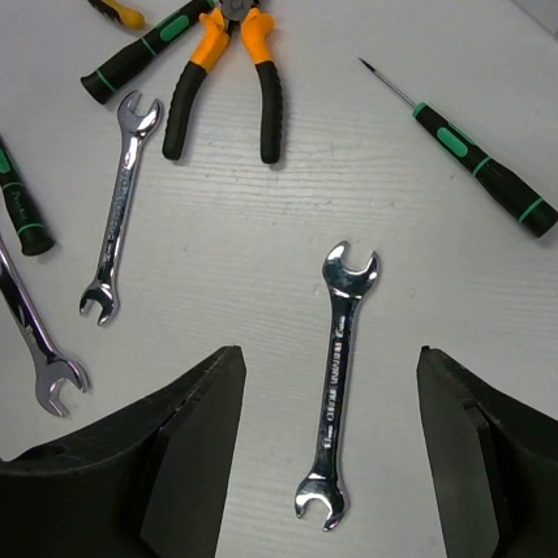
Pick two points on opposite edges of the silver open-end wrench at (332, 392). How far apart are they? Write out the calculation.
True span: about 12.8 cm
Opposite edges: (317, 501), (351, 268)
Span in the image = sqrt((351 - 317)^2 + (501 - 268)^2) = 235 px
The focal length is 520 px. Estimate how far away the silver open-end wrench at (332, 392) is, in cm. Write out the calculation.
Distance = focal length * true span / span in the image = 520 * 12.8 / 235 = 28.3 cm
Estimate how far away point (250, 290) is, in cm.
30.1
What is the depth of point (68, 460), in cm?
6.9
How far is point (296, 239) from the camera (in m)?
0.298
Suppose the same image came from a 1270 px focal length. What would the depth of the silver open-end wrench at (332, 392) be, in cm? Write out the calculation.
Distance = focal length * true span / span in the image = 1270 * 12.8 / 235 = 69.2 cm
